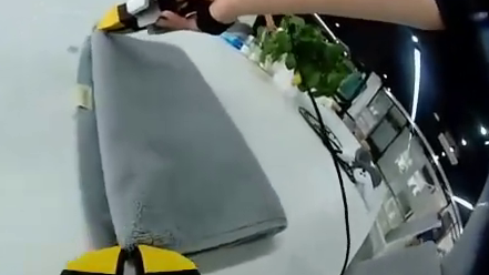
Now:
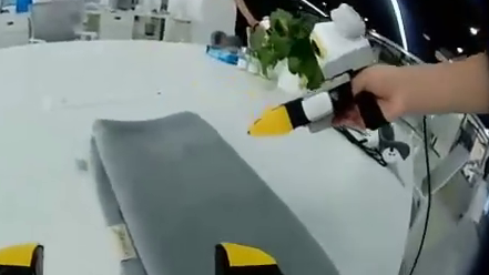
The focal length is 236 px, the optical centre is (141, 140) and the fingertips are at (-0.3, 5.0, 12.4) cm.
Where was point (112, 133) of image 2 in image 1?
[110, 48]
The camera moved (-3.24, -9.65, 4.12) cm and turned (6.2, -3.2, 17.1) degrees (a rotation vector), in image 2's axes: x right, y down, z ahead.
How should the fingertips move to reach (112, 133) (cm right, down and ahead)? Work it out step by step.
Match in image 1: (110, 48)
Lens distortion: too large to triangulate
Depth by eye ≈ 31.8 cm
Right of the camera = (x − centre x) × depth / focal length = (112 − 141) × 31.8 / 236 = -3.9 cm
Down from the camera = (y − centre y) × depth / focal length = (133 − 140) × 31.8 / 236 = -0.9 cm
From the fingertips = (right, down, depth) − fingertips = (-3.9, -0.9, 31.8) − (-0.3, 5.0, 12.4) = (-3.6, -5.9, 19.4) cm
Between the fingers? no
